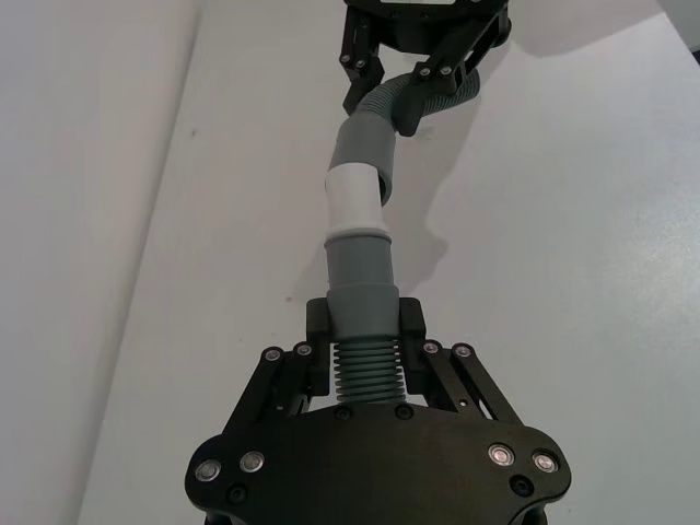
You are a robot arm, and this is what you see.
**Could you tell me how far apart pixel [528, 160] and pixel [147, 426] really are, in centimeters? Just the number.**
35.0

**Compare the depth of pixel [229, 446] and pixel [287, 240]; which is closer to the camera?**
pixel [229, 446]

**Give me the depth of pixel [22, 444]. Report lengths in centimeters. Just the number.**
29.2

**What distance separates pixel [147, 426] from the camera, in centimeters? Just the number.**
29.2

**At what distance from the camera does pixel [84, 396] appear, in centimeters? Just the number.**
31.9

